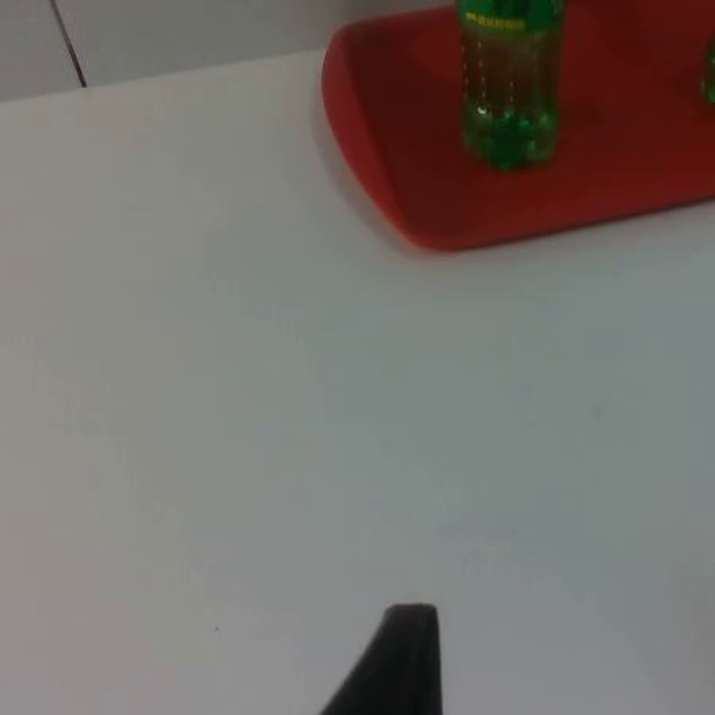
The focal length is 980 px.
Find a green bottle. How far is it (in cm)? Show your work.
Position in the image: (511, 35)
Edge pixels: (464, 84), (557, 84)
Apparent span = 557 − 464 = 93 px
Actual span ≈ 5.6 cm
Depth = focal length × actual span / apparent span = 980 × 5.6 / 93 = 59.0 cm
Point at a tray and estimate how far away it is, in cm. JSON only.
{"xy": [645, 147], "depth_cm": 63.5}
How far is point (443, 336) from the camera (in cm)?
54.0
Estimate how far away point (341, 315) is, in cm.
55.2
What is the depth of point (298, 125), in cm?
66.6
